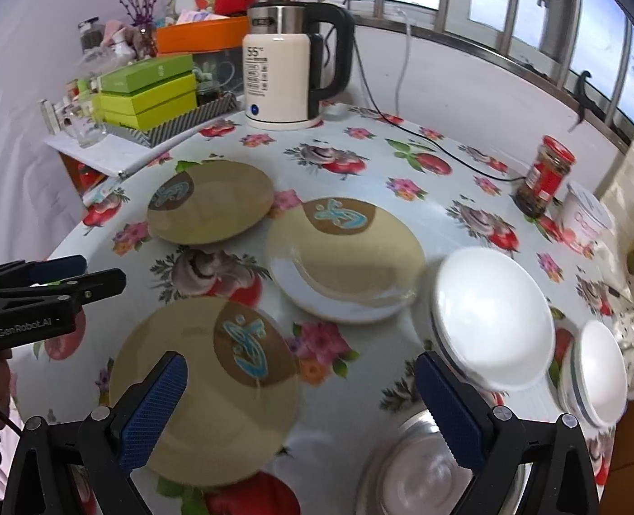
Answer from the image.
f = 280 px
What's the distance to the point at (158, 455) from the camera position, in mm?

Roughly 132 millimeters

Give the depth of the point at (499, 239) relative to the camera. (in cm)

Roughly 31.4 centimeters

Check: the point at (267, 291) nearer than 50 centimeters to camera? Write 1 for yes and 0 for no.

1

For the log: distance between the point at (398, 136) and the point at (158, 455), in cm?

Roughly 56.6 centimeters

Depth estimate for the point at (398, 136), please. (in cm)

Roughly 47.5 centimeters

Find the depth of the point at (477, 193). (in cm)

Roughly 38.1 centimeters

